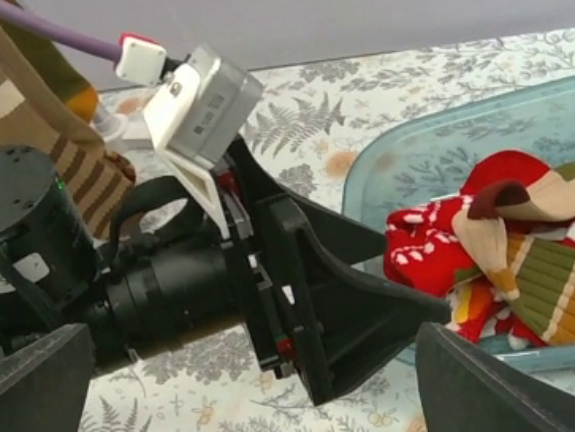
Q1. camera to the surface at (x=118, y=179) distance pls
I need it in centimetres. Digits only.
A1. 65.5

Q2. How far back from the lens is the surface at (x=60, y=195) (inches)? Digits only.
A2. 9.5

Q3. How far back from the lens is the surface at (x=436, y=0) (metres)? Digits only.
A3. 0.730

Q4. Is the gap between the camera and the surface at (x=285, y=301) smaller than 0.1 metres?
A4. no

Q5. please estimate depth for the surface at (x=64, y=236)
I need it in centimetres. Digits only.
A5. 24.4

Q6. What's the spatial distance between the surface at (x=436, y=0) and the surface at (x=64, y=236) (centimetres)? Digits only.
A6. 60.4

